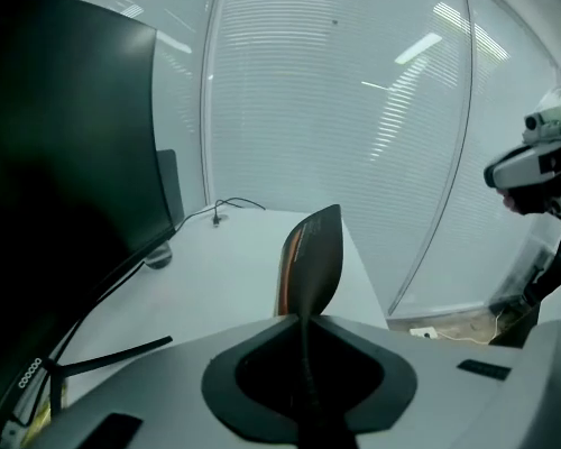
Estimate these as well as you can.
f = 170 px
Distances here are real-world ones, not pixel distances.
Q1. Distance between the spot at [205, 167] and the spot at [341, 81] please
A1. 63.7 cm.

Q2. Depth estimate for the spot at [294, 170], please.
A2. 67.2 cm.

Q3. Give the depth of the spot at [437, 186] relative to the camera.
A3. 58.9 cm.

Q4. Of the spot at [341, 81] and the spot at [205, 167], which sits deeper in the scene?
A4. The spot at [205, 167].

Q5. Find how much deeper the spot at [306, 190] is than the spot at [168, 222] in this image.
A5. 41.4 cm.

